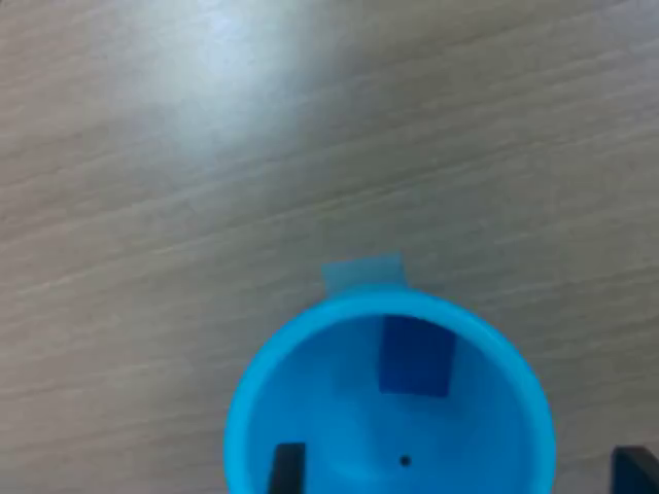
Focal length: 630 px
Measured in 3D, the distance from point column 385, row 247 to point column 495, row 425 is 0.081m.
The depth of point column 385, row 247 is 0.260m.
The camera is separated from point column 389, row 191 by 0.257m.
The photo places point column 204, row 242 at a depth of 0.264m.
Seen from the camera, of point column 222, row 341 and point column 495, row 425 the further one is point column 222, row 341.
